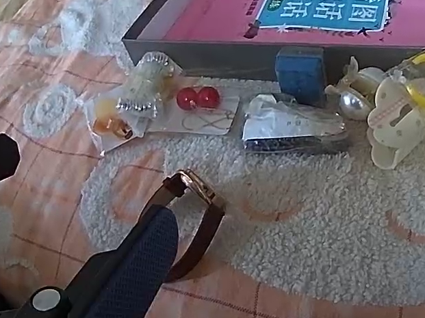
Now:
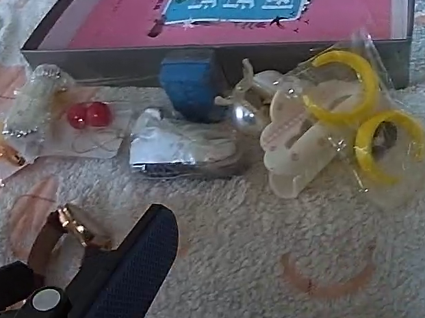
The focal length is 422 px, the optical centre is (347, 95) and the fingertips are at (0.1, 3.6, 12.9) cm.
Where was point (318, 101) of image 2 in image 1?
[417, 91]
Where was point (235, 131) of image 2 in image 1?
[339, 115]
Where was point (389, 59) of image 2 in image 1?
out of view
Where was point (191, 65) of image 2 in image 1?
[304, 59]
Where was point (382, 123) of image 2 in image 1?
out of view
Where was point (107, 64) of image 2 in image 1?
[213, 56]
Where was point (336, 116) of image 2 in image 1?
out of view
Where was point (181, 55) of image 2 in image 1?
[293, 50]
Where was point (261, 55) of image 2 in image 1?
[363, 55]
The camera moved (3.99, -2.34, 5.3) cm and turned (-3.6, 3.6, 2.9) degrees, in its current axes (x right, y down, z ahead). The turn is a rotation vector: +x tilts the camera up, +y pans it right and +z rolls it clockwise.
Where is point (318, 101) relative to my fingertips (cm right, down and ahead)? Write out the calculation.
Match in image 1: (417, 91)
Lens distortion: small
Without the rotation = (417, 91) rotated by (3.6, -3.6, -2.9) degrees = (389, 62)
Disparity in x = 389 - 318 = 71 px
Pixels from centre = 389 - 347 = 42 px
Depth = (focal length × move right - pixels from centre × move ahead) / disparity = (422 × 3.99 - 42 × 5.3) / 71 = (1683.78 - 222.6) / 71 = 1461.18 / 71 = 20.6 cm
Right of the camera = (x - centre x) × depth / focal length = (318 - 347) × 20.6 / 422 = -1.4 cm
Down from the camera = (y - centre y) × depth / focal length = (101 - 95) × 20.6 / 422 = 0.3 cm
From the fingertips = (right, down, depth) - fingertips = (-1.4, 0.3, 20.6) - (0.1, 3.6, 12.9) = (-1.5, -3.3, 7.7) cm
If I closed now, would that point be between the fingertips? no
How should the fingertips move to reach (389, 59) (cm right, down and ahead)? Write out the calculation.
Match in image 1: out of view, so can't triangulate
Depth by eye ≈ 23.7 cm
Right of the camera = (x - centre x) × depth / focal length = (389 - 347) × 23.7 / 422 = 2.4 cm
Down from the camera = (y - centre y) × depth / focal length = (59 - 95) × 23.7 / 422 = -2.0 cm
From the fingertips = (right, down, depth) - fingertips = (2.4, -2.0, 23.7) - (0.1, 3.6, 12.9) = (2.3, -5.6, 10.8) cm
If I closed now, would that point be between the fingertips? no
